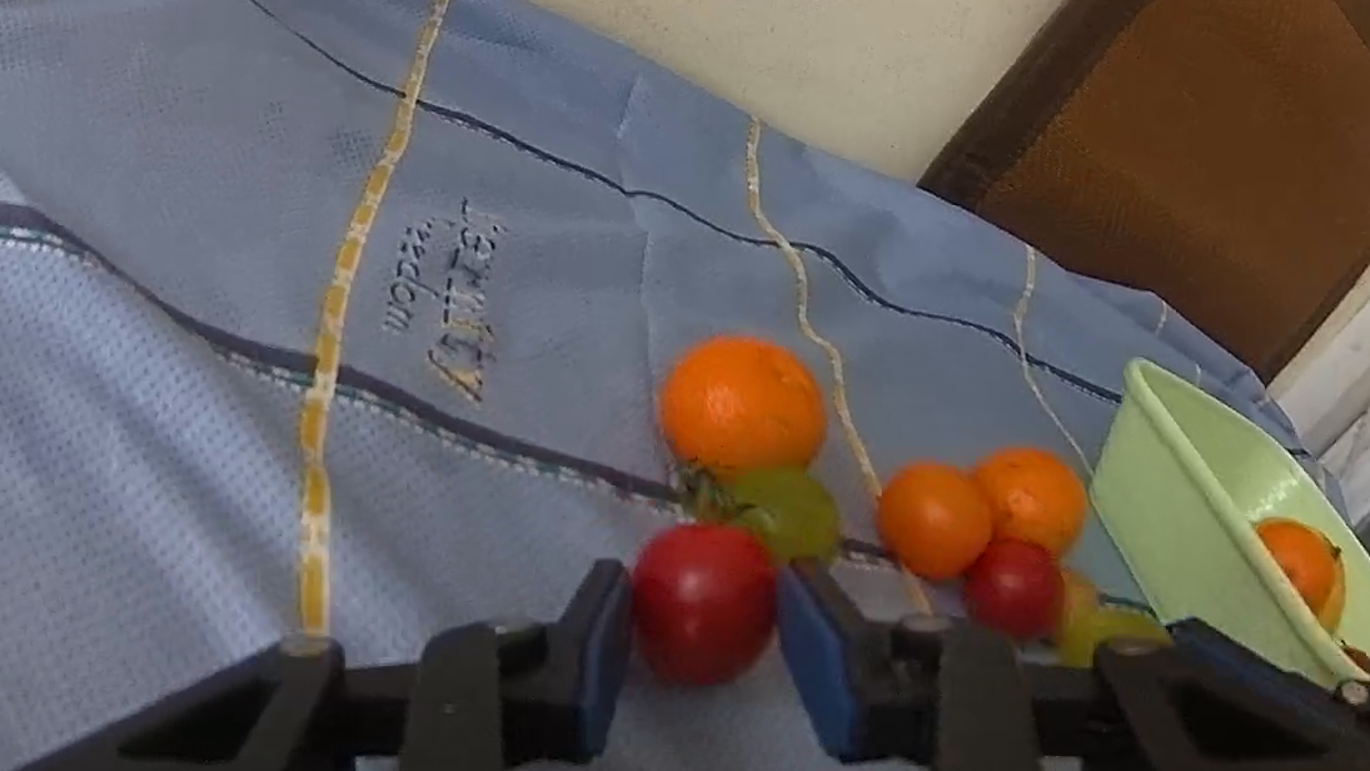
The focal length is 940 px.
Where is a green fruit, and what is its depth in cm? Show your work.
Location: (782, 507)
Edges: (702, 519), (837, 512)
Size in pixels = sqrt((837 - 702)^2 + (519 - 512)^2) = 135 px
Actual size ≈ 3.0 cm
Distance from the camera = focal length * actual size / size in pixels = 940 * 3.0 / 135 = 20.9 cm
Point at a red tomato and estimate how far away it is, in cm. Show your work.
Location: (706, 586)
Edges: (702, 523), (707, 683)
Size in pixels = sqrt((707 - 702)^2 + (683 - 523)^2) = 160 px
Actual size ≈ 2.7 cm
Distance from the camera = focal length * actual size / size in pixels = 940 * 2.7 / 160 = 15.9 cm
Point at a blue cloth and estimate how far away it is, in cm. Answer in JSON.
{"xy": [10, 280], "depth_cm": 13.9}
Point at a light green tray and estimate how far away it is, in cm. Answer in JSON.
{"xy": [1185, 478], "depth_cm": 30.3}
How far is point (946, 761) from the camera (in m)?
0.07
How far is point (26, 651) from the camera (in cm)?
10.0
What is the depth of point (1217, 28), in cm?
41.8
